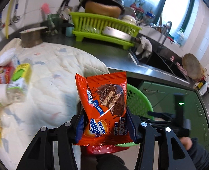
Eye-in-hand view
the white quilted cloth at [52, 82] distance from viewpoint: 20.9 cm
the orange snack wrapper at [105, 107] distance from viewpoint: 9.9 cm
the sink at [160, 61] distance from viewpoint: 65.9 cm
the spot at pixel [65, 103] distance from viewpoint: 18.6 cm
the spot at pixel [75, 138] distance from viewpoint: 6.3 cm
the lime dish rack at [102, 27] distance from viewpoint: 39.6 cm
